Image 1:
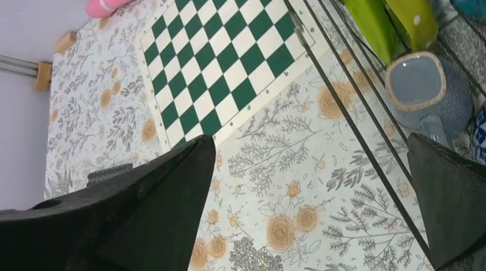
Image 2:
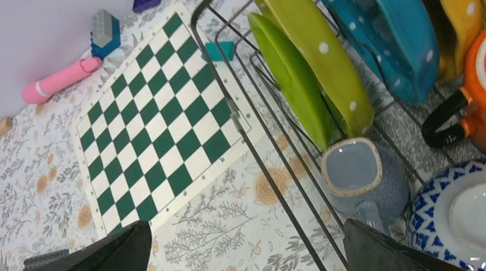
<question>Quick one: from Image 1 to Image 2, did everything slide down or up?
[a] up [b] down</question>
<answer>b</answer>
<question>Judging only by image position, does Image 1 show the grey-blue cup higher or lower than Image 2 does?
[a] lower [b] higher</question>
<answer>b</answer>
